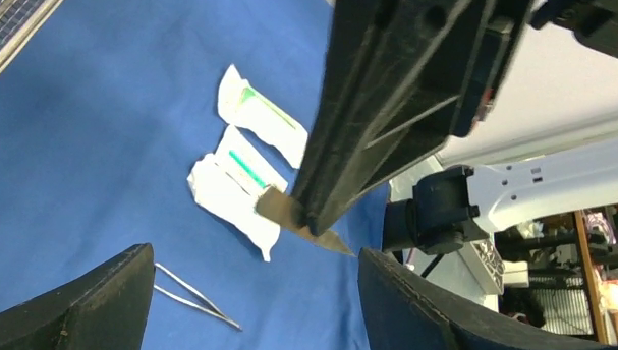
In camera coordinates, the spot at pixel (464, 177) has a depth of 51.2 centimeters.
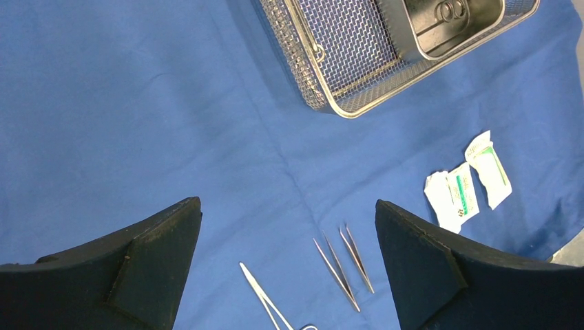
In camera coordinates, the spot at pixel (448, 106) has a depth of 43.4 centimeters.
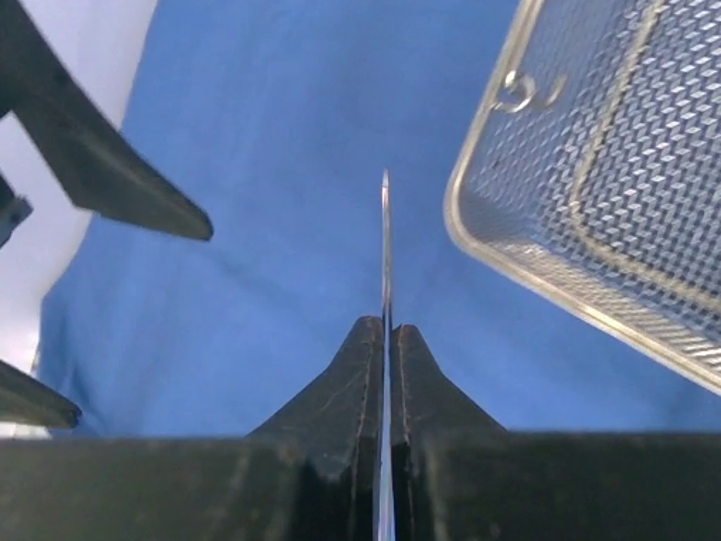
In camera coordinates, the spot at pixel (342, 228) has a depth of 43.7 centimeters.
